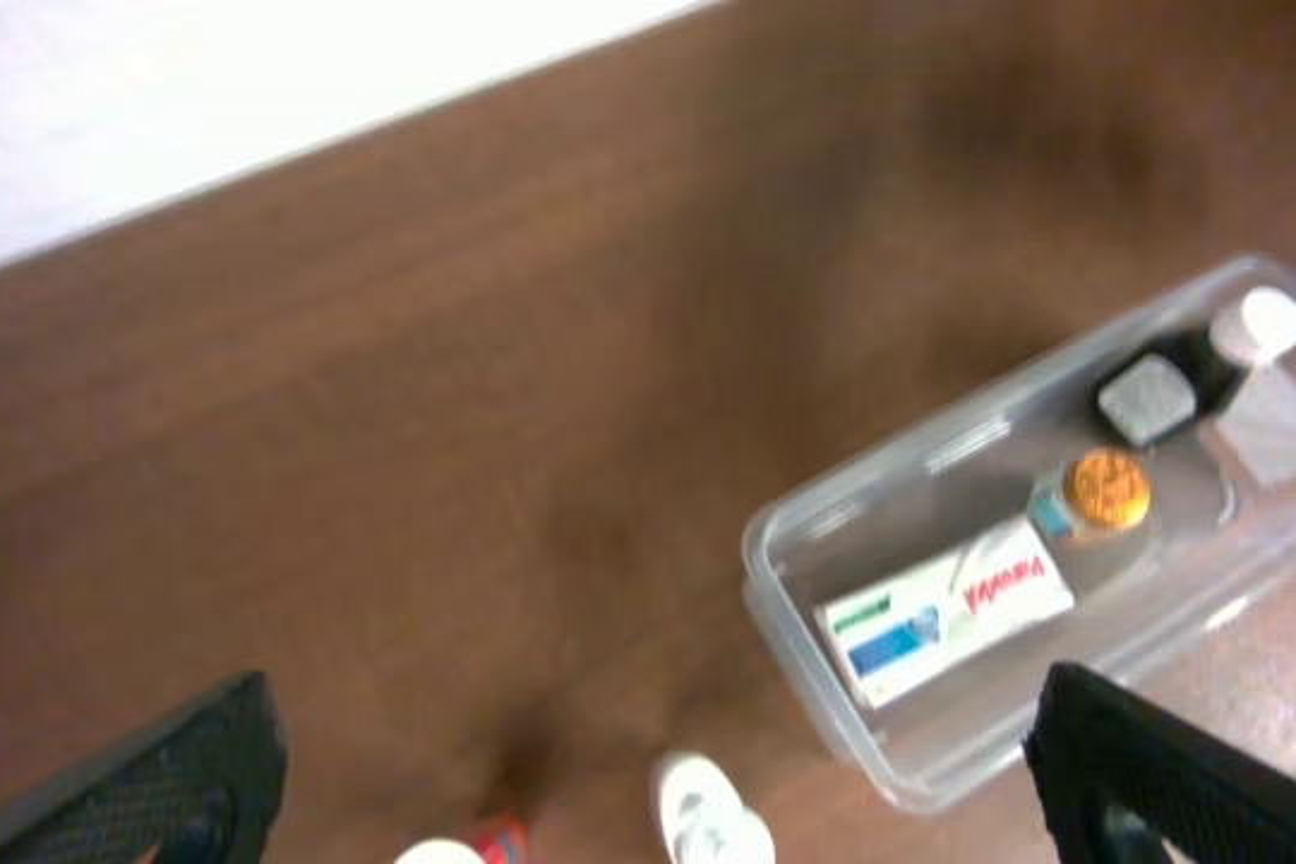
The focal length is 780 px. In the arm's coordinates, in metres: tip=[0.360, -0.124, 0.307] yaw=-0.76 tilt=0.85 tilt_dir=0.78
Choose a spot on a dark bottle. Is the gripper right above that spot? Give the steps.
Dark bottle: pixel (1177, 382)
Where the gripper would land: (638, 748)
Error right in the picture ≈ 0.281 m
Error up in the picture ≈ 0.180 m
Picture right, in the arm's axes = (cos(yaw), sin(yaw)) = (cos(-0.76), sin(-0.76)) = (0.725, -0.689)
Picture up, in the arm's axes = (-sin(yaw), cos(yaw)) = (0.689, 0.725)
Move = error right × picture right + error up × picture up = 0.281 × (0.725, -0.689) + 0.180 × (0.689, 0.725) = (0.328, -0.063) m
Target = tip + move = (0.360, -0.124) + (0.328, -0.063) = (0.688, -0.187) m
Distance to move = √(0.328² + (-0.063)²) = 0.334 m
Lined up (within 0.02 m)? 0.334 ≥ 0.02, so no
